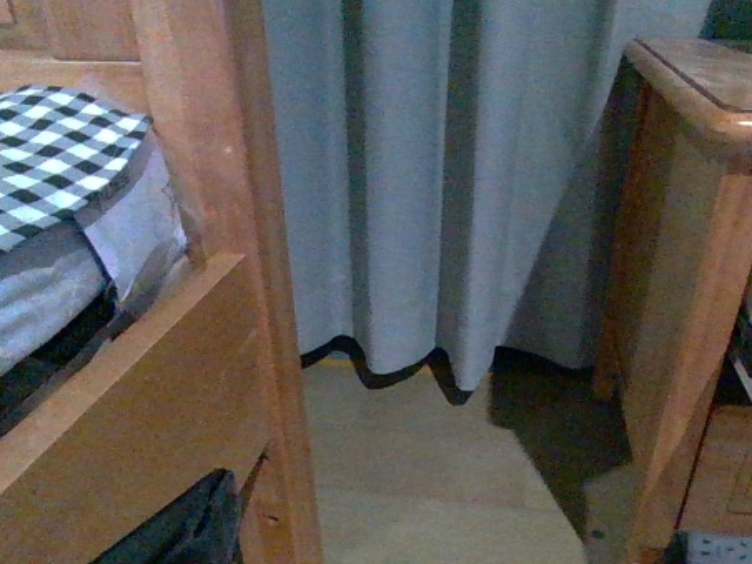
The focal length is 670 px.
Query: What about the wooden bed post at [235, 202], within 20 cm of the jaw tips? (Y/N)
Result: N.
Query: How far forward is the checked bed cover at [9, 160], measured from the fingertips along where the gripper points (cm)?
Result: Around 25.4 cm forward.
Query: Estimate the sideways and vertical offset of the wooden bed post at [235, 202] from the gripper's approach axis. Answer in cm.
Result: It's 14.0 cm left and 5.7 cm down in the gripper's frame.
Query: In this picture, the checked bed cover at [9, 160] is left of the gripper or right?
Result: Left, that's it.
